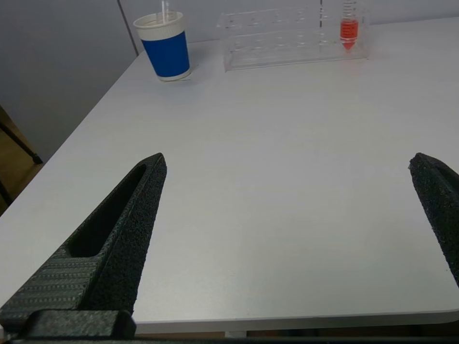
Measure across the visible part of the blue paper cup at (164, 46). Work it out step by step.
Real size ≈ 6.5 cm
Edge pixels: (147, 51), (186, 40)
Size in pixels = √((186 − 147)² + (51 − 40)²) = 41 px
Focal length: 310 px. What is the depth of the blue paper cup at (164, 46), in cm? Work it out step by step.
Distance from the camera = focal length × real size / size in pixels = 310 × 6.5 / 41 = 49.1 cm
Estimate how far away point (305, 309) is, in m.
0.21
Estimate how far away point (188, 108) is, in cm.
44.8
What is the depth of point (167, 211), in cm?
29.5
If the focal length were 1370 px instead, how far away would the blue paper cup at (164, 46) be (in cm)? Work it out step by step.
Distance from the camera = focal length × real size / size in pixels = 1370 × 6.5 / 41 = 217.2 cm
